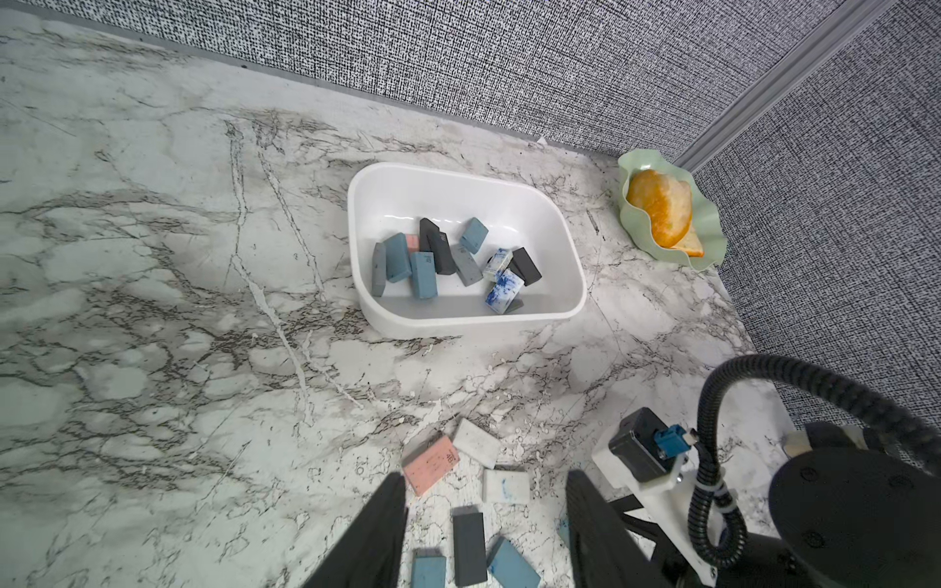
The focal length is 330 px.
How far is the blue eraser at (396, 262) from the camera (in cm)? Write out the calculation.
Physical size ≈ 4.5 cm
Opposite edges: (392, 236), (400, 280)
Size in pixels = √((400 - 392)² + (280 - 236)²) = 45 px
Distance from the camera = focal length · physical size / size in pixels = 330 · 4.5 / 45 = 33.0 cm
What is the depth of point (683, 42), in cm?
51.1
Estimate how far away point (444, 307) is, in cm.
34.4
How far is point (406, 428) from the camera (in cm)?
28.4
